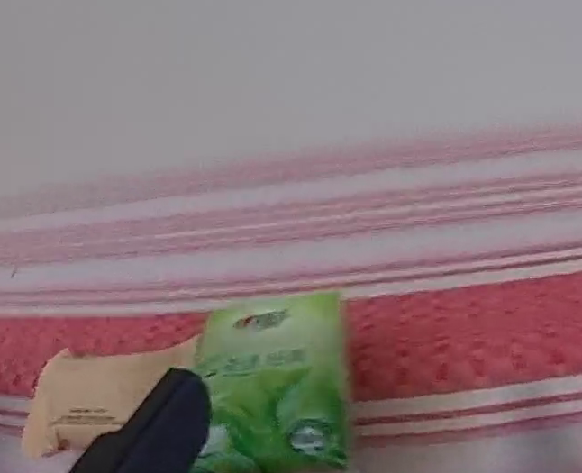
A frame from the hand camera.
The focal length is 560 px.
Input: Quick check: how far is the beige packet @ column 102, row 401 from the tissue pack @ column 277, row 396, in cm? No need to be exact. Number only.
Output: 8
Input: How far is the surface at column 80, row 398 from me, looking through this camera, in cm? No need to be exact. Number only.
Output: 20
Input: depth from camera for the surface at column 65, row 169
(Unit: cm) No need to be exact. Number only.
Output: 38
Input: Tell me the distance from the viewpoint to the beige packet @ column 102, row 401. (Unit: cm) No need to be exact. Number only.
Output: 20
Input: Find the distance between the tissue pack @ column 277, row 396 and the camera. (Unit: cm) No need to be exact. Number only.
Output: 16
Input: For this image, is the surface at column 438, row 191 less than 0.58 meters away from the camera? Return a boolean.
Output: True
